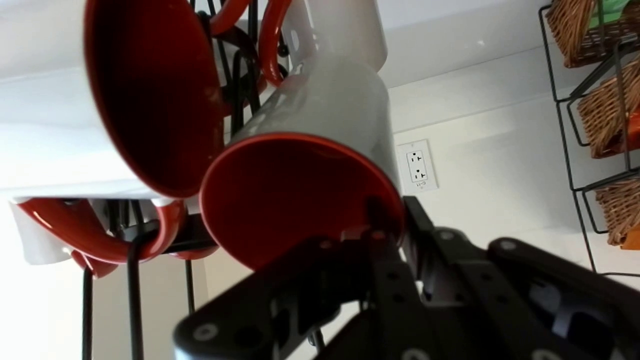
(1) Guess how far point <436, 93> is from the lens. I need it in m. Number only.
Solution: 0.795
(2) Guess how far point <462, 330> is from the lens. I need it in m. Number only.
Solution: 0.087
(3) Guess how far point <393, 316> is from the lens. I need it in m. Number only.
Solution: 0.081
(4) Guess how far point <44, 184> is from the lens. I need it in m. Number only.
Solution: 0.135
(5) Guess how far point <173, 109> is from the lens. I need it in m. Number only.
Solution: 0.157
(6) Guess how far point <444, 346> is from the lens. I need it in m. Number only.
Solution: 0.081
